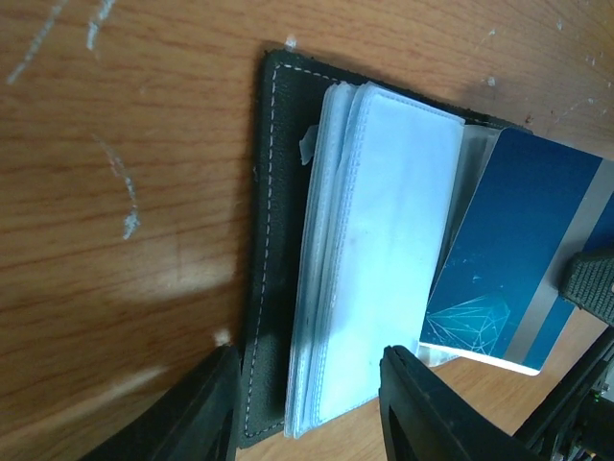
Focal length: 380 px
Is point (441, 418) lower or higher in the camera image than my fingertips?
lower
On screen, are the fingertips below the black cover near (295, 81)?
yes
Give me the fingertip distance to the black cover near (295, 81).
7.0 cm
